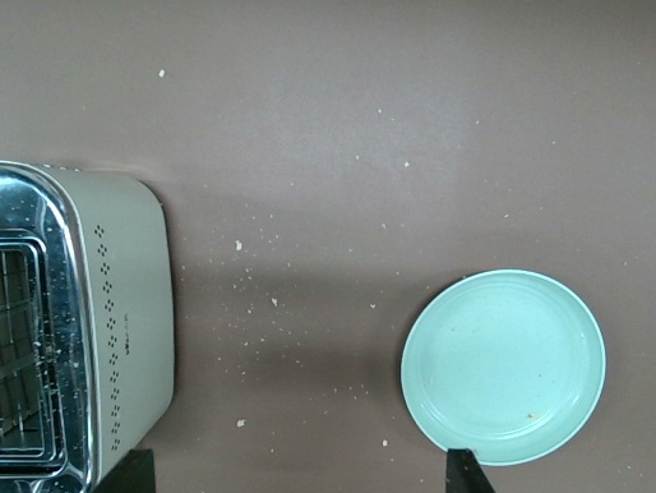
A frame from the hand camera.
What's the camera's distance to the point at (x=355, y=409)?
~50 centimetres.
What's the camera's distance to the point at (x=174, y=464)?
~51 centimetres.
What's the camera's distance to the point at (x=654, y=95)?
~47 centimetres.
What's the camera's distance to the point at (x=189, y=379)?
~50 centimetres.
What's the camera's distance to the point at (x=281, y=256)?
~49 centimetres.
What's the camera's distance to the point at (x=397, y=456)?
~51 centimetres.
